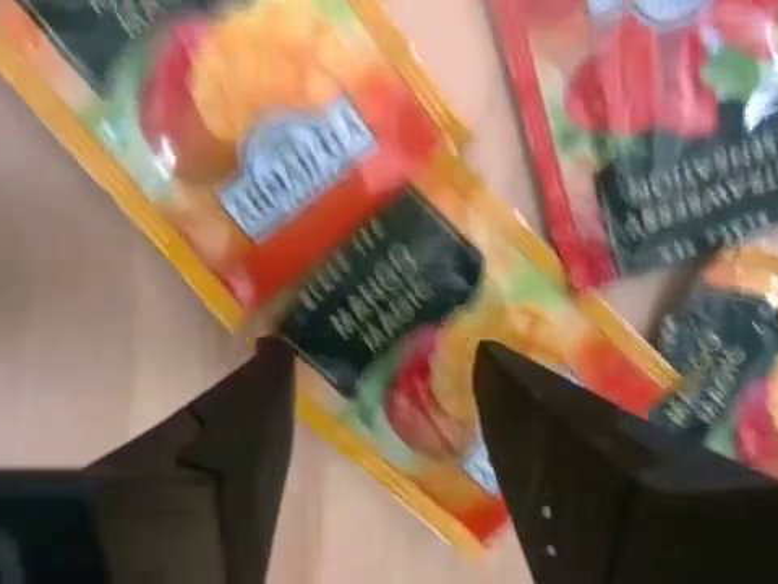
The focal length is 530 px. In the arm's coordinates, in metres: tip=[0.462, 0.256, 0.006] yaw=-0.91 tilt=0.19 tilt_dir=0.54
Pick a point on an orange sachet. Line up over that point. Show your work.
Orange sachet: at (435, 351)
Going straight down, the gripper lands at: (382, 372)
Gap right in the picture ≈ 0.011 m
Gap up in the picture ≈ 0.005 m
Picture right, in the arm's axes = (cos(yaw), sin(yaw)) = (cos(-0.91), sin(-0.91)) = (0.614, -0.790)
Picture up, in the arm's axes = (-sin(yaw), cos(yaw)) = (0.790, 0.614)
Move = gap right × picture right + gap up × picture up = 0.011 × (0.614, -0.790) + 0.005 × (0.790, 0.614) = (0.011, -0.006) m
Goal = tip + move = (0.462, 0.256) + (0.011, -0.006) = (0.473, 0.250) m
Distance to move = √(0.011² + (-0.006)²) = 0.013 m
Lined up before moving (within 0.02 m)? 0.013 < 0.02, so yes
